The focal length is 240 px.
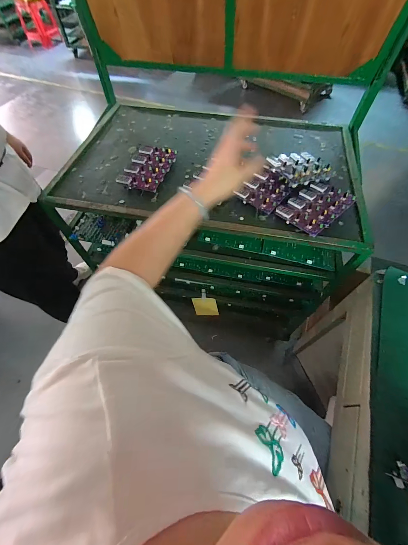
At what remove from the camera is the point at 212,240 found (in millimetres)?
715

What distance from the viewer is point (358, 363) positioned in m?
0.494

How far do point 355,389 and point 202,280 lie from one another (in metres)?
0.575

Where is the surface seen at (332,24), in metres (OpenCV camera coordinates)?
(0.316, -0.608, 0.573)

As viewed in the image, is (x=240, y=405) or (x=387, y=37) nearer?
(x=240, y=405)

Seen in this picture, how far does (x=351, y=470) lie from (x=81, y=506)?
467mm

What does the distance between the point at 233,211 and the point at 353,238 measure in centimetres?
29.4

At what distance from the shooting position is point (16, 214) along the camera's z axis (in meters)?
0.590

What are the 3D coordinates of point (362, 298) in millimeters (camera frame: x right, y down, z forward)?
(377, 60, 567)

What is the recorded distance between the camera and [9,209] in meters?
0.577

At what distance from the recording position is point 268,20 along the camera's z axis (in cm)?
59.7

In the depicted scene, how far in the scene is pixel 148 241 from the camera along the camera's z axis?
1.213ft

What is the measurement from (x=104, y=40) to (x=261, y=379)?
1053 millimetres

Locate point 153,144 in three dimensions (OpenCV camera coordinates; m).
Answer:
(-0.162, -0.418, 0.776)

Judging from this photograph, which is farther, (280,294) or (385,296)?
(280,294)

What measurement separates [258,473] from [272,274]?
2.063ft

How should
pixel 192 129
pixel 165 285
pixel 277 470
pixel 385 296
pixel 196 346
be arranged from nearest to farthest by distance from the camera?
pixel 277 470 < pixel 196 346 < pixel 385 296 < pixel 192 129 < pixel 165 285

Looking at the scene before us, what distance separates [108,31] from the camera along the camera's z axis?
69.3 centimetres

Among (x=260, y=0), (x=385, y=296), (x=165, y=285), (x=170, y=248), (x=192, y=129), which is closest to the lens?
(x=170, y=248)

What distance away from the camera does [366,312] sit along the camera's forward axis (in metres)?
0.531

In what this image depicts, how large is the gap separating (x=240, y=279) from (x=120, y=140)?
0.607 metres

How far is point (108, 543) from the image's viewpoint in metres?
0.120

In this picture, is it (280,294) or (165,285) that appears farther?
(165,285)
